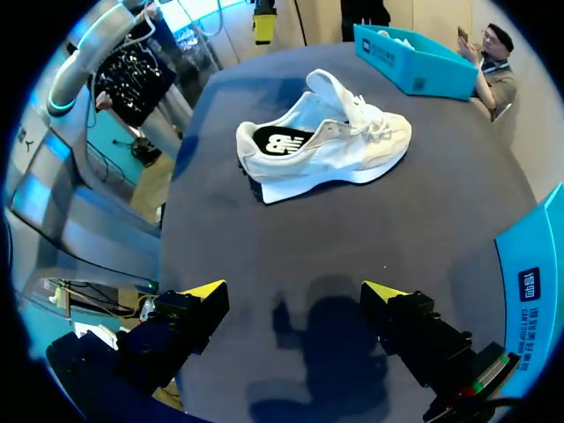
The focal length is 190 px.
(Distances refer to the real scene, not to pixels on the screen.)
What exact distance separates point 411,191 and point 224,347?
38.6cm

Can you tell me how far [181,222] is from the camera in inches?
12.71

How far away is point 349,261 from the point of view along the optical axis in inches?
9.39

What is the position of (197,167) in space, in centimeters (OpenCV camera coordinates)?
(-22.2, -11.2, 37.4)

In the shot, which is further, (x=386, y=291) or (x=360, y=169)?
(x=360, y=169)

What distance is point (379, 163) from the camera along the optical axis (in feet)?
0.82

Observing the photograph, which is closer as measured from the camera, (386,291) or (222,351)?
(386,291)

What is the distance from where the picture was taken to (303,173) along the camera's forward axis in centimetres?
24.5

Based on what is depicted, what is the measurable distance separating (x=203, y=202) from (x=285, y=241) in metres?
0.19

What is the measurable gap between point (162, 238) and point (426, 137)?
59.7cm

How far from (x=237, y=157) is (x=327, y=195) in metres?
0.20

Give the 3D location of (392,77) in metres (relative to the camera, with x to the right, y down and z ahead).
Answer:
(0.282, -0.402, 0.364)

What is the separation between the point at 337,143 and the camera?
21.1 centimetres

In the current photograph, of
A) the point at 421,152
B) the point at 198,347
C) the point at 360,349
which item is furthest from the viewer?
the point at 421,152

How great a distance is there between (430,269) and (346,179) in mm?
188

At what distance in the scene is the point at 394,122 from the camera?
0.775ft

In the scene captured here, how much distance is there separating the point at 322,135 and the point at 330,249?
15.0cm

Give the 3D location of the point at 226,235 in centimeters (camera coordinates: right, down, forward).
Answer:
(-11.1, 3.1, 29.0)

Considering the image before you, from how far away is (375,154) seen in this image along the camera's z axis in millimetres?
238

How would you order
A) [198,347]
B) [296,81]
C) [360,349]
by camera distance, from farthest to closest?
[296,81], [360,349], [198,347]

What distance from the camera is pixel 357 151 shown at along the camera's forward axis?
233mm

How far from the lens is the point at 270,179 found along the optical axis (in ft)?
0.82

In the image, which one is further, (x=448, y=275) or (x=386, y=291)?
(x=448, y=275)
